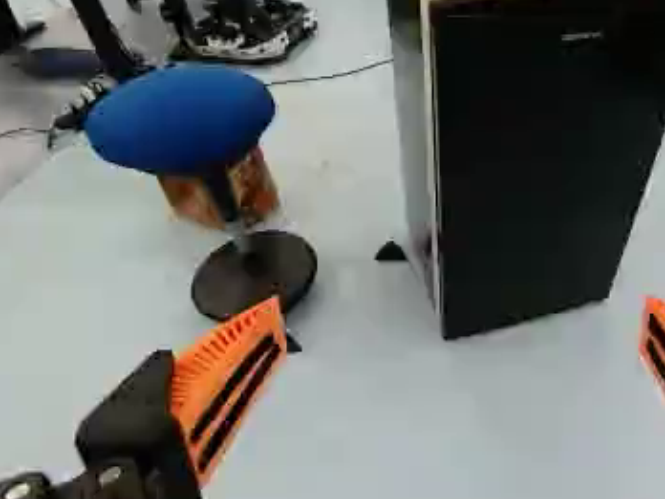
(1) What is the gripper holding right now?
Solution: Nothing, it's empty.
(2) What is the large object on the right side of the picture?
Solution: It is a black, boxy appliance that looks like a mini fridge with its door shut.
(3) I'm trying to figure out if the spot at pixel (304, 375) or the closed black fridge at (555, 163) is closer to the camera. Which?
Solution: the closed black fridge at (555, 163)
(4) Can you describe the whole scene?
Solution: A gripper with orange fingers is open above a pale floor. Ahead of it are a stool with a blue seat and a round black base, and a black appliance that looks like a small fridge. Dark equipment and a thin cable can be seen in the background.
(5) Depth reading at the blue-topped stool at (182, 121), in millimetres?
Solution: 873 millimetres
